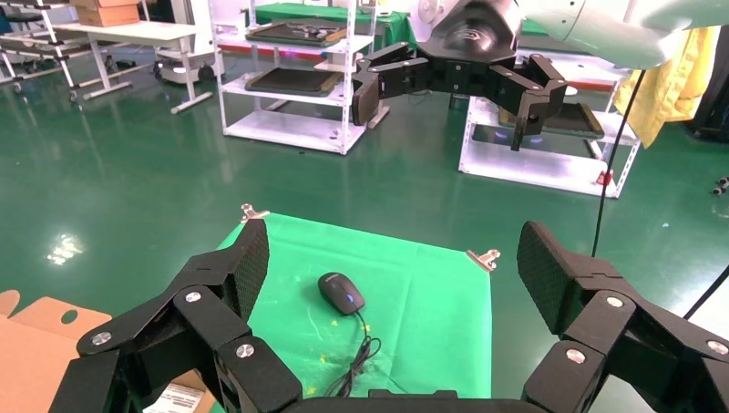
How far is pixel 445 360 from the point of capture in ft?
2.163

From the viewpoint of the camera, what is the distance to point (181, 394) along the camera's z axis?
22.72 inches

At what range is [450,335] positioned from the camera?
0.702m

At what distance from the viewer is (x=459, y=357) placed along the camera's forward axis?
66.5cm

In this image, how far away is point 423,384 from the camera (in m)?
0.622

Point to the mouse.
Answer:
(340, 291)
